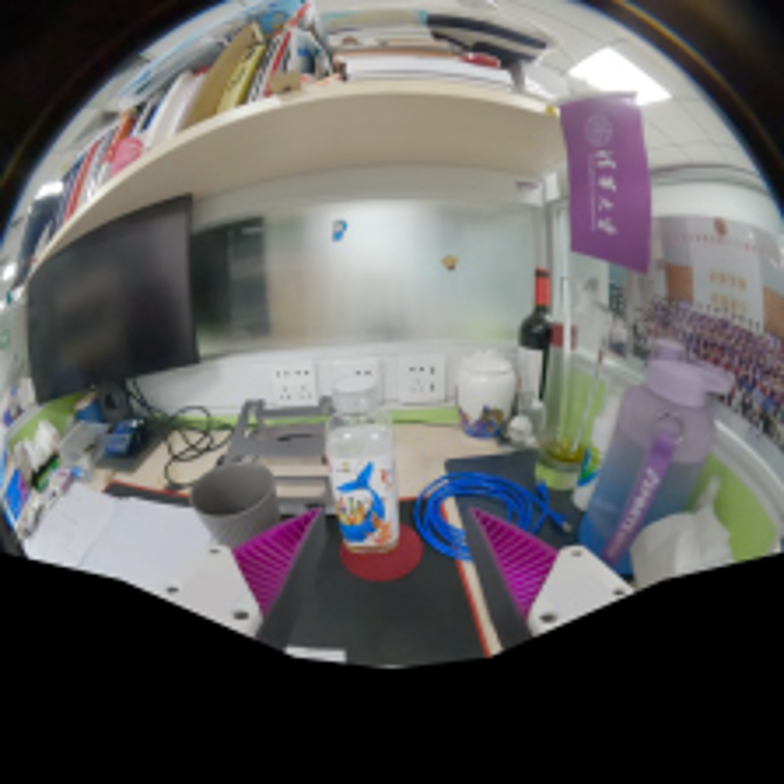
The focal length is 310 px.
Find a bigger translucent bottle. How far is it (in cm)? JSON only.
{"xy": [362, 446], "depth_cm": 23.6}
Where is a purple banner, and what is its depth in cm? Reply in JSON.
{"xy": [617, 204], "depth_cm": 17.7}
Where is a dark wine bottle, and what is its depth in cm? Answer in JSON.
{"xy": [533, 330], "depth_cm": 46.2}
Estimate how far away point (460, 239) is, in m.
0.492
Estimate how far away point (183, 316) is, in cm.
43.2
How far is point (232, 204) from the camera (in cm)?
42.2
